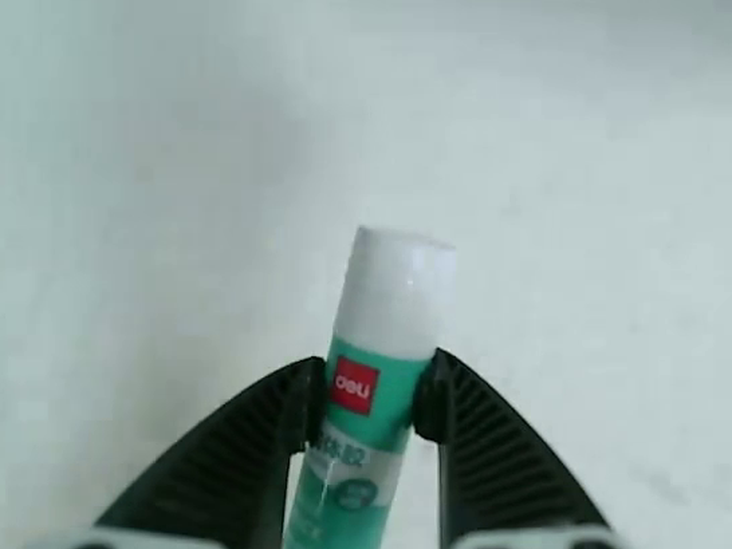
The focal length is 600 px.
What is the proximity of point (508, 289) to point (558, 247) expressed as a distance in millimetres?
23

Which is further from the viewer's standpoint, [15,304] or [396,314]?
[15,304]

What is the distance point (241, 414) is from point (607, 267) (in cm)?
15.4

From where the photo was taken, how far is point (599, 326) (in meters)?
0.22

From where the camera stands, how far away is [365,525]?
0.450 feet

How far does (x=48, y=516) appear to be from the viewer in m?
0.24

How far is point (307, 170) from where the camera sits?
0.22 meters

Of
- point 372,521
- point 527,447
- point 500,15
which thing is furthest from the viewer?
point 500,15

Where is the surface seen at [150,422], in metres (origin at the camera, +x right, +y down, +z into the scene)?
(-0.081, 0.056, 0.231)

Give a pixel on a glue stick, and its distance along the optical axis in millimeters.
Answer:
(377, 351), 130 millimeters

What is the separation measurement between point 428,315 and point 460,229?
92 millimetres

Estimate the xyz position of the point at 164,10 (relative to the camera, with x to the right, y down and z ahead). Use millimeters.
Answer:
(-72, -94, 218)

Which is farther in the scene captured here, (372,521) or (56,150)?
(56,150)

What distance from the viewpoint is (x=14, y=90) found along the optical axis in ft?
0.74

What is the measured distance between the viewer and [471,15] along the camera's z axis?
210 millimetres

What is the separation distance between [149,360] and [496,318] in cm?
13.0

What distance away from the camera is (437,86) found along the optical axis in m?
0.21

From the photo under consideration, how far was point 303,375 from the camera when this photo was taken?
4.96 inches
